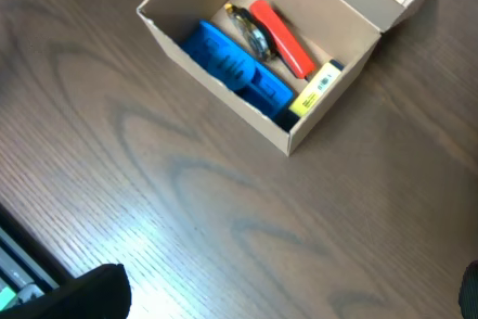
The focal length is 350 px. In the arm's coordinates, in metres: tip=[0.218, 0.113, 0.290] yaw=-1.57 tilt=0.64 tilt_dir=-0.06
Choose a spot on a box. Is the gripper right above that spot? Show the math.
Box: pixel (339, 3)
Where the gripper would land: (280, 247)
Offset right in the image ≈ 0.053 m
Offset up in the image ≈ 0.232 m
Image right, in the arm's axes = (cos(yaw), sin(yaw)) = (cos(-1.57), sin(-1.57)) = (0.001, -1.000)
Image up, in the arm's axes = (-sin(yaw), cos(yaw)) = (1.000, 0.001)
Move = offset right × image right + offset up × image up = 0.053 × (0.001, -1.000) + 0.232 × (1.000, 0.001) = (0.232, -0.053) m
Target = tip + move = (0.218, 0.113) + (0.232, -0.053) = (0.450, 0.060) m
Distance to move = √(0.232² + (-0.053)²) = 0.238 m
Lined up (within 0.02 m)? 0.238 ≥ 0.02, so no
